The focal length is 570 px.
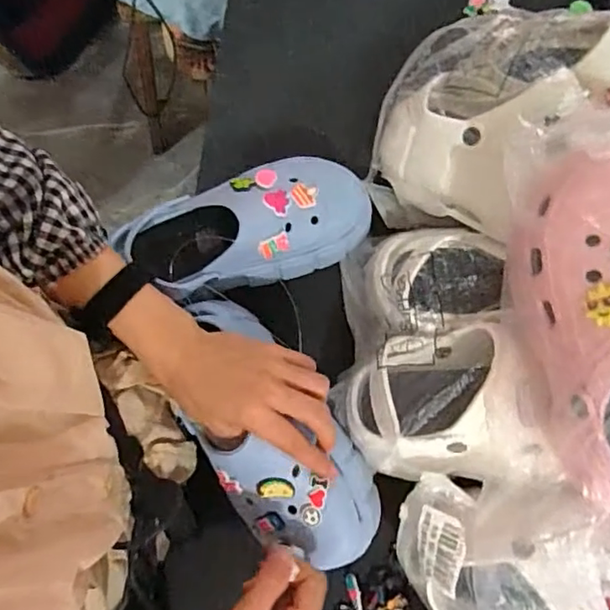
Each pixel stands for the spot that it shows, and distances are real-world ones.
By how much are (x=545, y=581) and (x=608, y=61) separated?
1.314 feet

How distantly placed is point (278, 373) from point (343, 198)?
18.6 cm

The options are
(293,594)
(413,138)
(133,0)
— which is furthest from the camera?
(133,0)

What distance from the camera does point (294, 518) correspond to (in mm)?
455

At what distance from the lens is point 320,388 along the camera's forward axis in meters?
0.44

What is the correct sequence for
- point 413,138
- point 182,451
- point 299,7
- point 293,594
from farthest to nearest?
point 299,7 > point 413,138 > point 182,451 > point 293,594

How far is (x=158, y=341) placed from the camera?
43.3 centimetres

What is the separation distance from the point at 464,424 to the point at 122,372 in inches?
10.50

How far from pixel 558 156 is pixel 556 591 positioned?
0.995 ft

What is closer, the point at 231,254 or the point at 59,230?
the point at 59,230

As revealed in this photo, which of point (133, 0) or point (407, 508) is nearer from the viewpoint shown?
point (407, 508)

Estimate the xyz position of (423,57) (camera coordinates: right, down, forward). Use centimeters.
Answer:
(10.8, -22.7, 52.4)

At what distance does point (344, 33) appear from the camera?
1.07 metres

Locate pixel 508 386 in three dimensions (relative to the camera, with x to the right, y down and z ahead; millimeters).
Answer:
(154, 61, 441)

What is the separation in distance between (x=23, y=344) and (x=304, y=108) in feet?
3.55

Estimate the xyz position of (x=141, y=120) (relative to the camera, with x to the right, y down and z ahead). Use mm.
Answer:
(-392, -442, 1355)

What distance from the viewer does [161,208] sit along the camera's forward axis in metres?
0.52

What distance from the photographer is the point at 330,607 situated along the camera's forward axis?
1.749ft

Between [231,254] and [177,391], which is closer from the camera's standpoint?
[177,391]

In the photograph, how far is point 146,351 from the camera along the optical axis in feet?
1.42

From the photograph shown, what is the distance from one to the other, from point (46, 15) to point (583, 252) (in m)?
1.26

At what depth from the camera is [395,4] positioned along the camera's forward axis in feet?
3.27

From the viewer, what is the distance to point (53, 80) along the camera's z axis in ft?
4.33
